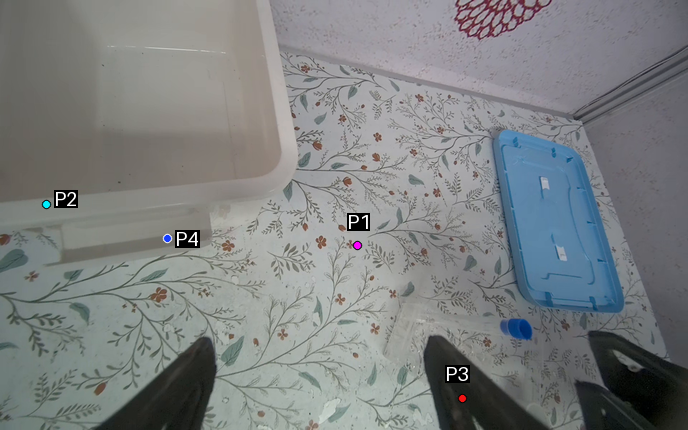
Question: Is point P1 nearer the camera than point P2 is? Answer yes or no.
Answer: No.

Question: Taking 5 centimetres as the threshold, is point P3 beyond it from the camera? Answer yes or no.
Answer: Yes.

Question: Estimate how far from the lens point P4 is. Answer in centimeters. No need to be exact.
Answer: 18

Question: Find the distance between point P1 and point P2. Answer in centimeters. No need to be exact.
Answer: 31

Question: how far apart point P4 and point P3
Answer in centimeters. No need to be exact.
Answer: 20

